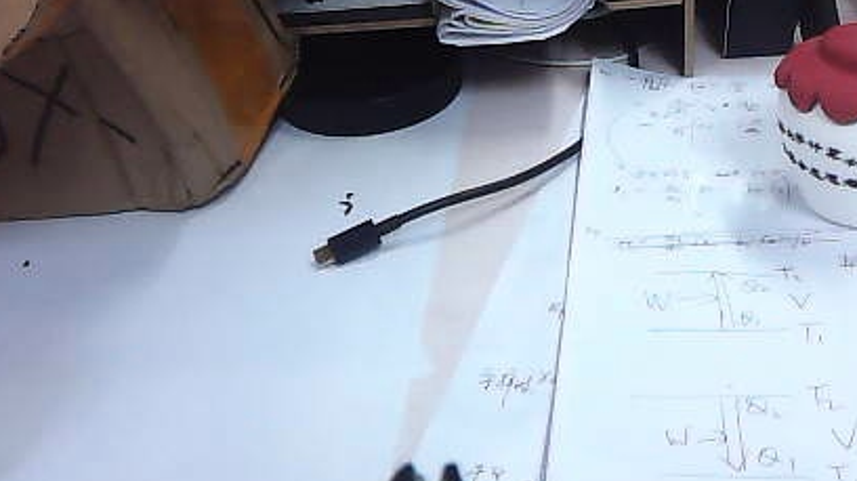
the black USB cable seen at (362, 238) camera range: 379 mm
